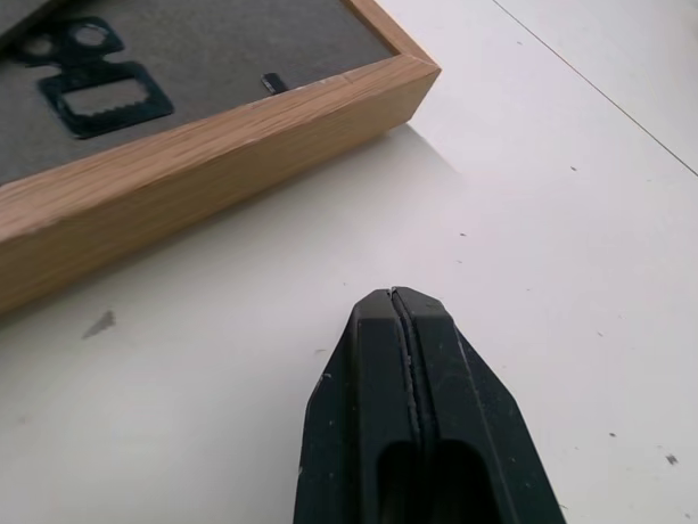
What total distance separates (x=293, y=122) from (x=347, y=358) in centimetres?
6.1

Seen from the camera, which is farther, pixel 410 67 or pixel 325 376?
pixel 410 67

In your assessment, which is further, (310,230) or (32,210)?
(310,230)

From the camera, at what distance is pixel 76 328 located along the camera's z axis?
0.088 meters

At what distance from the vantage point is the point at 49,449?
0.262 feet

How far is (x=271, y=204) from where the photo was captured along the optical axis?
0.386 feet

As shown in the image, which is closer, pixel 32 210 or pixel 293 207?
pixel 32 210

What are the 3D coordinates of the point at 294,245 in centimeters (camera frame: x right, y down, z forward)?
(-1.4, -0.4, 11.3)

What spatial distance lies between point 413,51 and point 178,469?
0.126 meters

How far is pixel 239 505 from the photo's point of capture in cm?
7.9

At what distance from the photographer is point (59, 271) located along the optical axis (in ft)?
0.287

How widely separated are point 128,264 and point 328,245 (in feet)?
0.155

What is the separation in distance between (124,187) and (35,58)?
48 millimetres

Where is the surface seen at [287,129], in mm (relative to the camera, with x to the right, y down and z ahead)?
(-14, -31, 105)

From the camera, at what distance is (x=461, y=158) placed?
15.1 cm

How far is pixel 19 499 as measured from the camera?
0.074 meters

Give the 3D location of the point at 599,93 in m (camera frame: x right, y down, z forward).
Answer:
(0.117, -0.079, 0.208)

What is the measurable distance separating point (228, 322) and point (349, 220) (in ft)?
0.147

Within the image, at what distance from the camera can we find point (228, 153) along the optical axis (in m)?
0.098

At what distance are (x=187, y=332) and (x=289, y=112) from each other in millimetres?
56

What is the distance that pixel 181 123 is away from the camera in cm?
10.3
